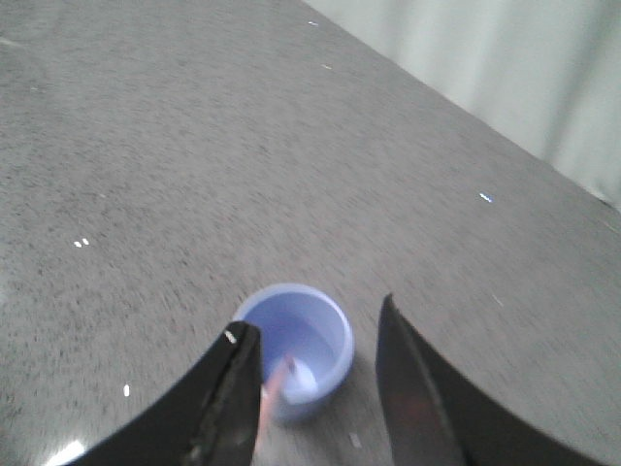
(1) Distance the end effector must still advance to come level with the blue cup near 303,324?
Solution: It's 20.2 centimeters.
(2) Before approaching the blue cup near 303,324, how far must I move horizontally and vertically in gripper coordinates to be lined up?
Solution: Shift 0.8 centimeters left and 12.1 centimeters down.
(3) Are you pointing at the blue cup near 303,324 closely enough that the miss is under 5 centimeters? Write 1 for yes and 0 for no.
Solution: 0
